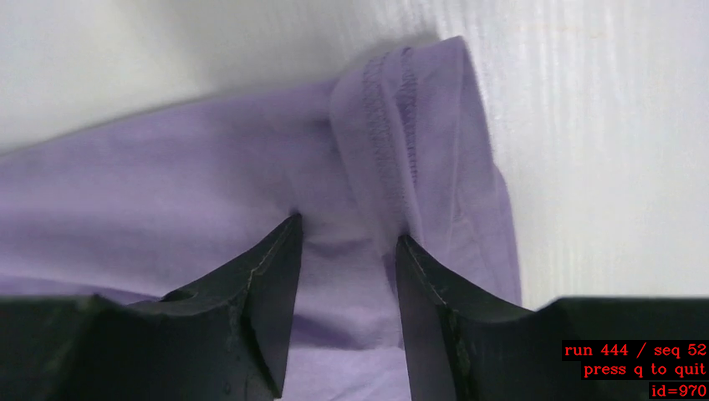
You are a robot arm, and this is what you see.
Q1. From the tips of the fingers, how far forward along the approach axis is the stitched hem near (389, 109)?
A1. 1.9 cm

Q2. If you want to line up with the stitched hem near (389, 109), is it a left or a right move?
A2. Right

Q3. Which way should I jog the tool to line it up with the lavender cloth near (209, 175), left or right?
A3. Left

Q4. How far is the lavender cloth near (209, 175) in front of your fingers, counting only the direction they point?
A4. 1.4 cm

